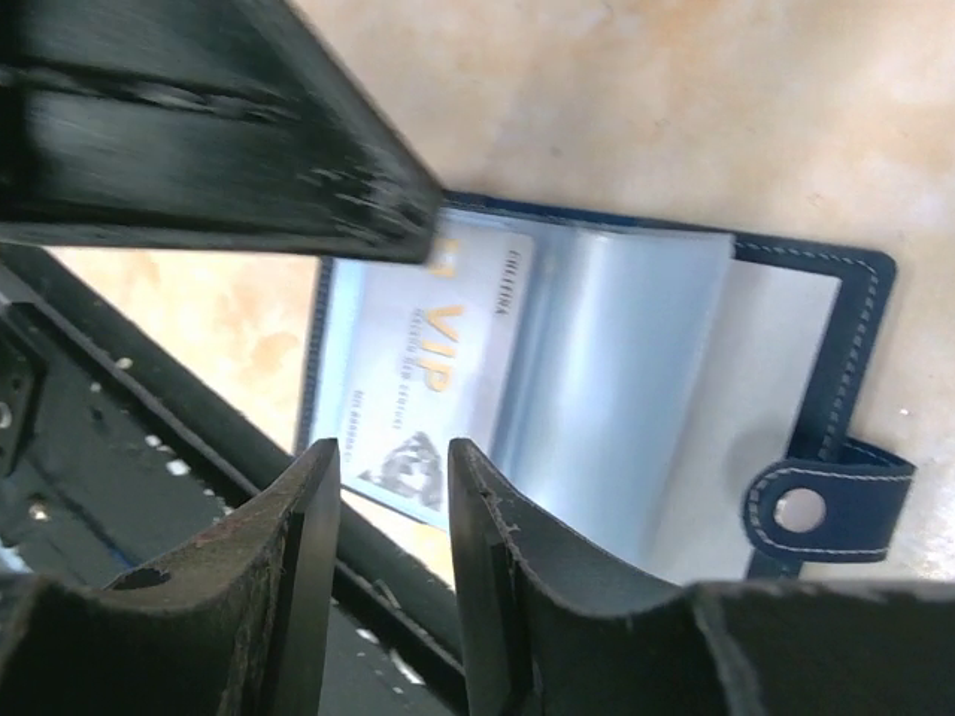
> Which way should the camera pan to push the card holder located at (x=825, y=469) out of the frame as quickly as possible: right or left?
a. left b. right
a
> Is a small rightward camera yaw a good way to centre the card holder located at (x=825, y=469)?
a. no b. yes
b
